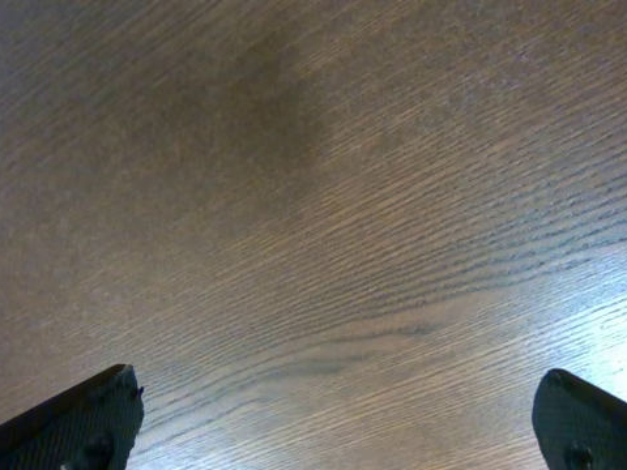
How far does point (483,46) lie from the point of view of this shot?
17.9 cm.
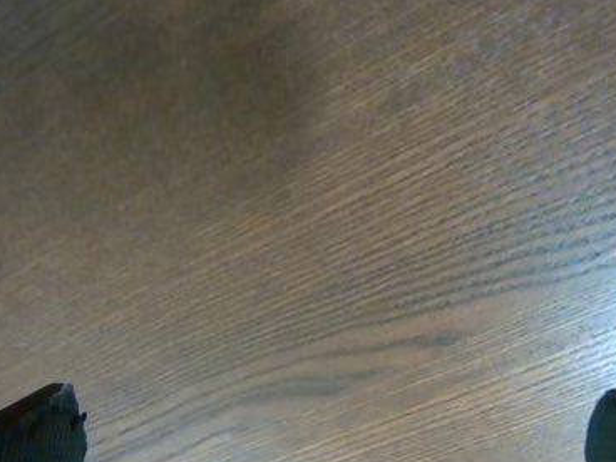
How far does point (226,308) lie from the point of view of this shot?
22.6 cm.
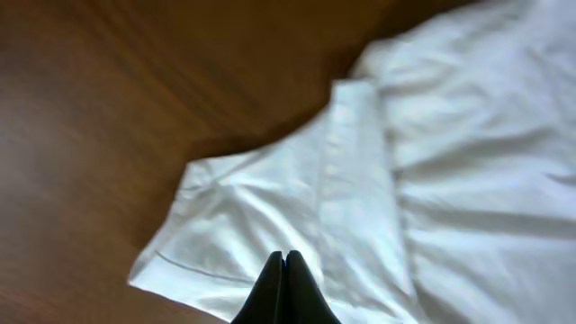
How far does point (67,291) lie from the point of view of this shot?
20.6 cm.
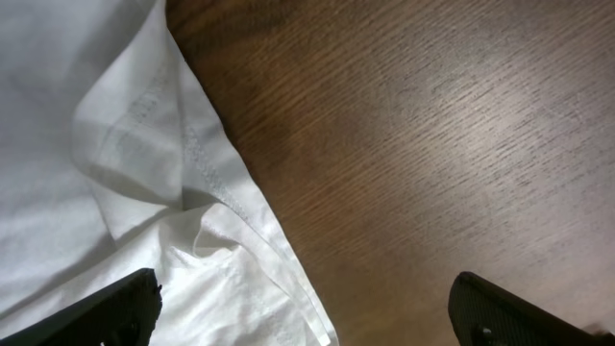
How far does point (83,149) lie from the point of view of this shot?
13.3 cm.
